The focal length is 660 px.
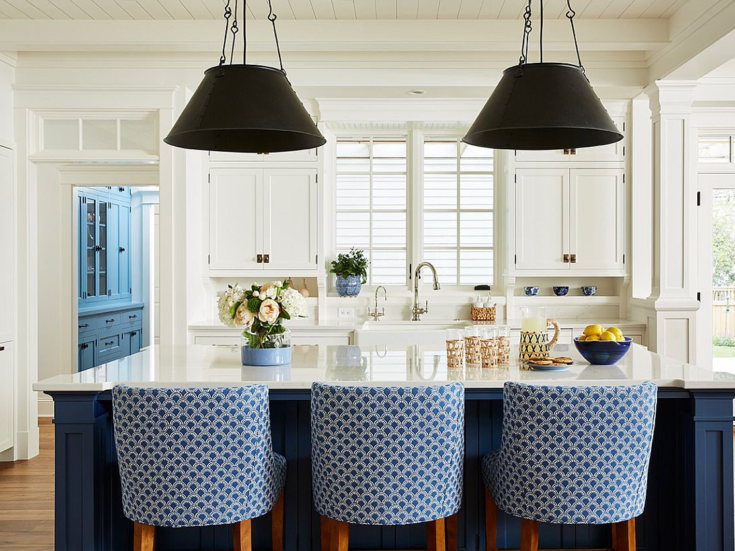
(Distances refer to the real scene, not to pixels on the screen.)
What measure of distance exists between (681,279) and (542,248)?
38.6 inches

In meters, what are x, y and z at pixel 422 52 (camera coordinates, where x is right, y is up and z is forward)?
(0.37, 1.51, 4.50)

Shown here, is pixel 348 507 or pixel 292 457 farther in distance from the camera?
pixel 292 457

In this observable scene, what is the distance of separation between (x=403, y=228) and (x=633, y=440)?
3.52m

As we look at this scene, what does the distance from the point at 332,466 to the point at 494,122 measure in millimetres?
1307

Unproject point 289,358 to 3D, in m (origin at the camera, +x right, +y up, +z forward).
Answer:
(-0.33, -0.36, 2.84)

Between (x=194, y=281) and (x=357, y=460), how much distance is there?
9.87 ft

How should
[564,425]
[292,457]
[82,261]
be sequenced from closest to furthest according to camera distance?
[564,425], [292,457], [82,261]

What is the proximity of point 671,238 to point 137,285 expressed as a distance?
19.5ft

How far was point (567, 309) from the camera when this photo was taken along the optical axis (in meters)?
5.24

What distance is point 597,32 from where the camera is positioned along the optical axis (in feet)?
14.2

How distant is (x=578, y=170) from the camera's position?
4.99 m

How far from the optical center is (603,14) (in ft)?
13.9

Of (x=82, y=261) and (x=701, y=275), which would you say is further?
(x=82, y=261)

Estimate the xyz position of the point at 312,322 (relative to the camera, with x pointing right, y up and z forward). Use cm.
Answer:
(-42, -35, 503)

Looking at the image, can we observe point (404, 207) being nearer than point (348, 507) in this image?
No

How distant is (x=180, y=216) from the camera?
4.62 m

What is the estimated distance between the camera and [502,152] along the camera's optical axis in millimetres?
5303

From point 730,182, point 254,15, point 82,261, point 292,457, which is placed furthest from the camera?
point 82,261

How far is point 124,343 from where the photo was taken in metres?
7.45

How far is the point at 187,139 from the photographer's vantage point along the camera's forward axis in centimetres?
258

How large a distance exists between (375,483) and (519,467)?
49cm

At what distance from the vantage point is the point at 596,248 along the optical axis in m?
5.01
